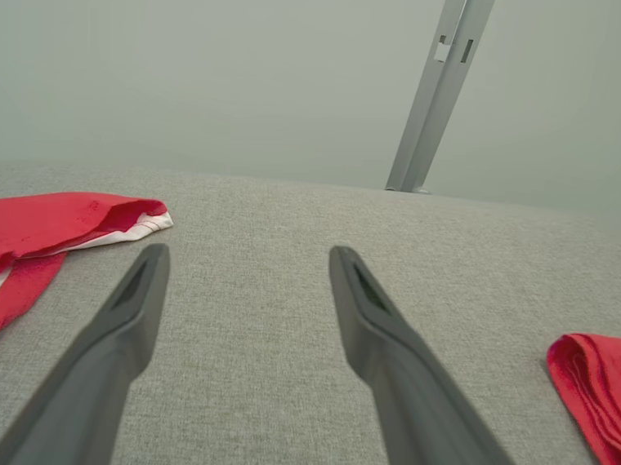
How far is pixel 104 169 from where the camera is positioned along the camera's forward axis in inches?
15.11

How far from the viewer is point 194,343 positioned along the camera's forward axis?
21.4cm

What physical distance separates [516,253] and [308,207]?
177mm

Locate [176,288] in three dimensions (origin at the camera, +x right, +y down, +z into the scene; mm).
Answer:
(-85, 36, 246)

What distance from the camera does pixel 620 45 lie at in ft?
2.332

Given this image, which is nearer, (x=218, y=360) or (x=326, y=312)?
(x=218, y=360)

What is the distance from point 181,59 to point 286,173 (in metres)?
0.267

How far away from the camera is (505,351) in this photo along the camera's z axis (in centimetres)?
26.3

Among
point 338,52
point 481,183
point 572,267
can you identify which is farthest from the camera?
point 481,183

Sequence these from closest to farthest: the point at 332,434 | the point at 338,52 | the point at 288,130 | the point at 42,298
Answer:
the point at 332,434, the point at 42,298, the point at 338,52, the point at 288,130

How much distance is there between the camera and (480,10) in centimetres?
65.2

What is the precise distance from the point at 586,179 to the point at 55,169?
90.4 cm

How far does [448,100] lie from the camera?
0.724 metres

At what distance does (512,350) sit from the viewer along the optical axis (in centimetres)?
26.6

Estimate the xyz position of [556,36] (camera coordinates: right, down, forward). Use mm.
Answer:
(378, -306, 691)

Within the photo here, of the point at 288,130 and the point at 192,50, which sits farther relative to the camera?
the point at 288,130

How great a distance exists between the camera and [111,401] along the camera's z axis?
6.4 cm

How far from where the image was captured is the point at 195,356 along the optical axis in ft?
0.682

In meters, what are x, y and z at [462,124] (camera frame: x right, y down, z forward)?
(0.259, -0.188, 0.753)

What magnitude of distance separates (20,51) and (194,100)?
290 mm

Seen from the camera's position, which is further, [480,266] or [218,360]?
[480,266]

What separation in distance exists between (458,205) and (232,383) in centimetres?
33.5

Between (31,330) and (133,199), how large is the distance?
115 mm
